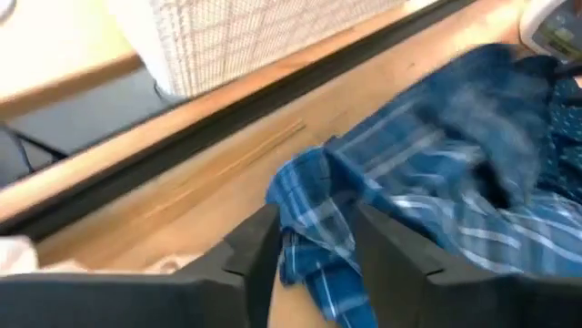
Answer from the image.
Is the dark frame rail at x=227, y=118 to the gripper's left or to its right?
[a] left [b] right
[a] left
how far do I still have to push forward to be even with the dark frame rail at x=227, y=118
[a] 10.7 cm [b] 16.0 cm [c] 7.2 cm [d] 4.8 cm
[b] 16.0 cm
